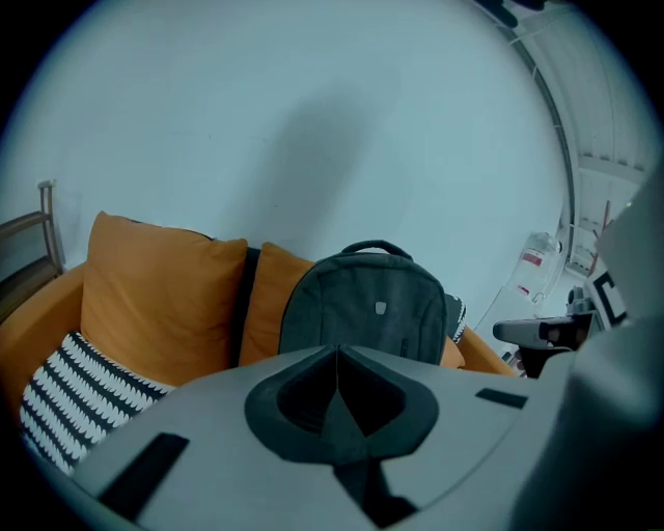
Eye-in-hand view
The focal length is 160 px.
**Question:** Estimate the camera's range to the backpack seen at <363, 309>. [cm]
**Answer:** It's roughly 26.9 centimetres from the lens.

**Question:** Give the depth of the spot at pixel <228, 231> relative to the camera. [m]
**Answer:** That's 0.393 metres.

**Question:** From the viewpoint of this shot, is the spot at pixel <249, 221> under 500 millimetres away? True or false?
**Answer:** true

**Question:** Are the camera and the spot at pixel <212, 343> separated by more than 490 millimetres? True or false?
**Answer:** false

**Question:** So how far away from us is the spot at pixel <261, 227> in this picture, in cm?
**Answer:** I'd estimate 41.0 centimetres.

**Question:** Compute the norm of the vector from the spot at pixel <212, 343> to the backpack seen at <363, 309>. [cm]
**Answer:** Around 33.4 centimetres, point to point.

